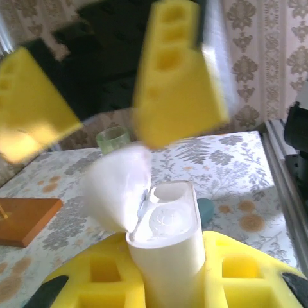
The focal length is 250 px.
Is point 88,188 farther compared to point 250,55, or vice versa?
point 250,55

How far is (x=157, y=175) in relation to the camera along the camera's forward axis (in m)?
0.590

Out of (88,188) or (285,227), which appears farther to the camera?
(285,227)

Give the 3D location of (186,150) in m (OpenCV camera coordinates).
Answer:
(0.088, -0.008, 0.660)

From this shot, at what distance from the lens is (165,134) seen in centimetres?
9.0

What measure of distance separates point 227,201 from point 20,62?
40.1cm

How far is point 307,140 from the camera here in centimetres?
36.5

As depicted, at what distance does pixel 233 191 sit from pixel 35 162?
63.5 centimetres

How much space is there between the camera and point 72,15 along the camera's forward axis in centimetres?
68.9

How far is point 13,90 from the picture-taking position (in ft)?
0.441

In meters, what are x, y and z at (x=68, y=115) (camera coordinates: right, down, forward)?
(-0.056, -0.025, 0.167)

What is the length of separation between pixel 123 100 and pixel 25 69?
0.201ft

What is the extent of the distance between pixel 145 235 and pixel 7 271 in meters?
0.474

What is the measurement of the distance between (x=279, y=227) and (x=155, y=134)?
14.44 inches

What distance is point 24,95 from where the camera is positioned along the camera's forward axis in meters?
0.140

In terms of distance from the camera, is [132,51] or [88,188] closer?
[88,188]

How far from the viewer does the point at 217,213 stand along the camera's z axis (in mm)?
434

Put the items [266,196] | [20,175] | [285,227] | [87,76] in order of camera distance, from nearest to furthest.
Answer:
[87,76] < [285,227] < [266,196] < [20,175]

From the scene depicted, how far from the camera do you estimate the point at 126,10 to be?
13.3cm

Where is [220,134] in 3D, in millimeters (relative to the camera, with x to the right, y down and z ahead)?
(190, -55, 698)

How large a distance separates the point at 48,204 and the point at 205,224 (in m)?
0.342

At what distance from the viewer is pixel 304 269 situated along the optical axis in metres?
0.309

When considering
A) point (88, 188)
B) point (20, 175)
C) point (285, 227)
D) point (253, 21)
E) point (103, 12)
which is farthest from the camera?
point (20, 175)
